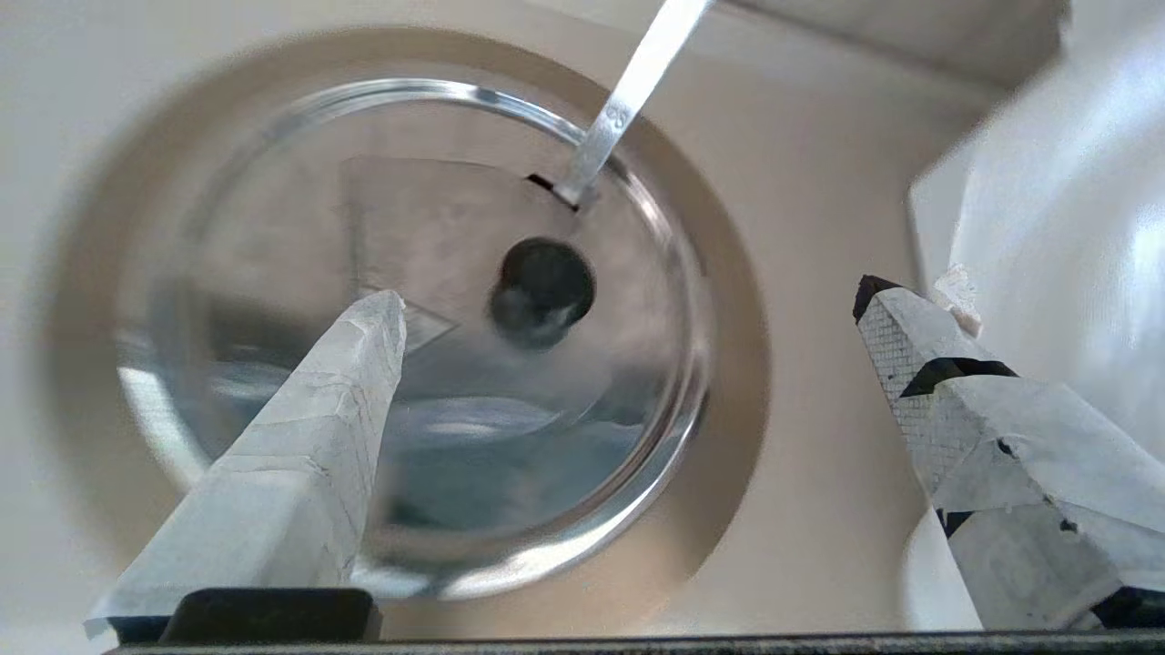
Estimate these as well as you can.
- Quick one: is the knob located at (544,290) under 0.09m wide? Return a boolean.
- true
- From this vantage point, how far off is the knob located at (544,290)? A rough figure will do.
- The camera is 26cm from the knob located at (544,290).
